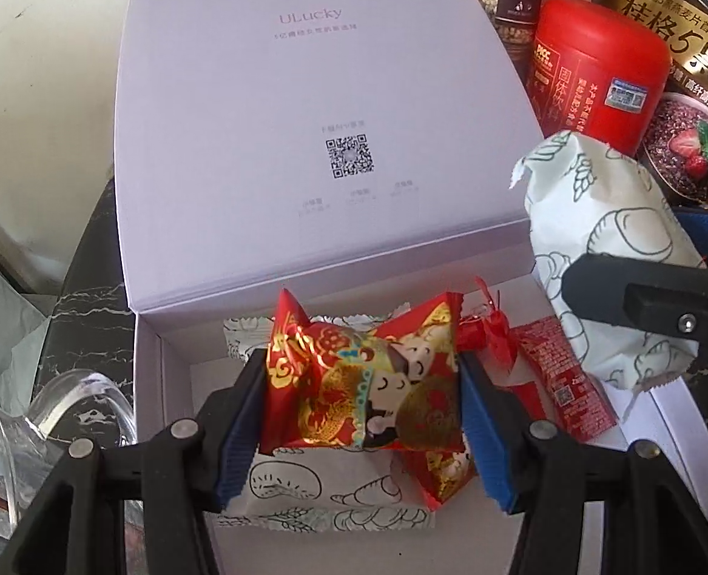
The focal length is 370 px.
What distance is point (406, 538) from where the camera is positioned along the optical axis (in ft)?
0.453

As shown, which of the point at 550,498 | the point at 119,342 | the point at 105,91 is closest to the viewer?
the point at 550,498

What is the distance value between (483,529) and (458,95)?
0.212 metres

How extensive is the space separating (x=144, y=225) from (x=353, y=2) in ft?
0.536

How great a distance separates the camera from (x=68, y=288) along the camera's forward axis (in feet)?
0.737

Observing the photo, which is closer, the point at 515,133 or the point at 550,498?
the point at 550,498

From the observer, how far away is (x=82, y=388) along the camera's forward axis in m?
0.102

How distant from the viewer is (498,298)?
208mm

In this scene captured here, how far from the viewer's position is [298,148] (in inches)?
6.11

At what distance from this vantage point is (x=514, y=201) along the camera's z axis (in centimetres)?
16.8

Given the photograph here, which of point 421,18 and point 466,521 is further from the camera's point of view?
point 421,18

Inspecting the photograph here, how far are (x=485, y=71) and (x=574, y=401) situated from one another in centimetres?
18.4

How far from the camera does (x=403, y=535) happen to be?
0.139 meters

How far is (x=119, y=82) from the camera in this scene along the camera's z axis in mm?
146

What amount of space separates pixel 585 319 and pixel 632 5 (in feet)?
1.065

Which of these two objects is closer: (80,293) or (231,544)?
(231,544)

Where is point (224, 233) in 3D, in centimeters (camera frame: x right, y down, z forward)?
(-5.5, -2.2, 14.9)

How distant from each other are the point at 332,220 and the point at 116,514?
13.3cm

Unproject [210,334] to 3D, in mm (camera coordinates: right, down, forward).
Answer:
(-69, 23, 170)

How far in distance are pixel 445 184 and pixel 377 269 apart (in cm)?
5.0

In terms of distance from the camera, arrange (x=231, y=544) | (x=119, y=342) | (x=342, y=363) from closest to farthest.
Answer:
(x=342, y=363) < (x=231, y=544) < (x=119, y=342)

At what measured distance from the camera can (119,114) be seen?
14.5 cm

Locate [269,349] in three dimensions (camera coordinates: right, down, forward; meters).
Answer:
(-0.025, 0.018, 0.107)
